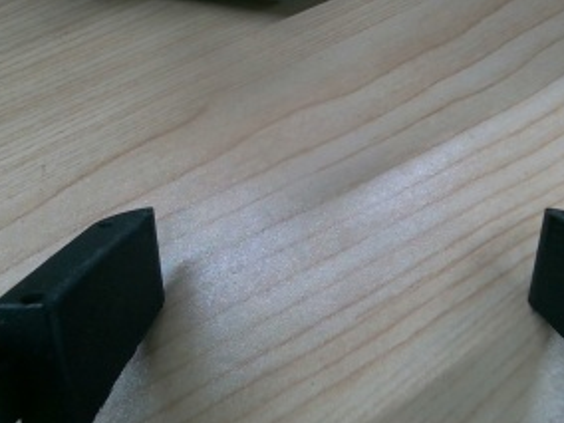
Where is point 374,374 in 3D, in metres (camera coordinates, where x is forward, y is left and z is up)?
(0.109, -0.024, -0.041)

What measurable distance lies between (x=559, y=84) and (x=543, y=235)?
0.092 meters

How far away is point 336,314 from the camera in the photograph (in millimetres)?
117

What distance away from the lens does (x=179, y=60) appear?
0.168 m

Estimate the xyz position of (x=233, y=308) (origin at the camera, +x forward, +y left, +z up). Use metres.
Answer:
(0.119, 0.013, -0.027)

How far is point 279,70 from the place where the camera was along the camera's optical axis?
16.1cm

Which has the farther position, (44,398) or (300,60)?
(300,60)

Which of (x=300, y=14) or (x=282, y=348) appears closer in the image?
(x=282, y=348)

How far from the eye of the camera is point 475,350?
0.359ft

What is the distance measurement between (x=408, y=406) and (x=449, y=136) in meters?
0.085

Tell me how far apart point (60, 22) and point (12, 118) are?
5.3 cm

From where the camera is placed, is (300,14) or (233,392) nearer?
(233,392)

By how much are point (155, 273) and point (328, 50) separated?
0.364ft

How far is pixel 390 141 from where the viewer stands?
0.465 ft

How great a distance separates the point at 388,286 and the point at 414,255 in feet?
0.041

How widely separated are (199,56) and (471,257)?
0.123 m

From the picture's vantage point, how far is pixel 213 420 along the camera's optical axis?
10.6 centimetres

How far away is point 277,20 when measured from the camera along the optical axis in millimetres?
176

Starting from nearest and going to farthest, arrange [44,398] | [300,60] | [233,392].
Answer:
[44,398] < [233,392] < [300,60]

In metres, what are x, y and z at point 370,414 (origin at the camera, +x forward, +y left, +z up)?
(0.105, -0.022, -0.049)

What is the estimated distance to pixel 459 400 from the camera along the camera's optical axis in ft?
0.343

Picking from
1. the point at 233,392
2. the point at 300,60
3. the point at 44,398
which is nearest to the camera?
the point at 44,398

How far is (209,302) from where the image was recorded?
0.394 feet
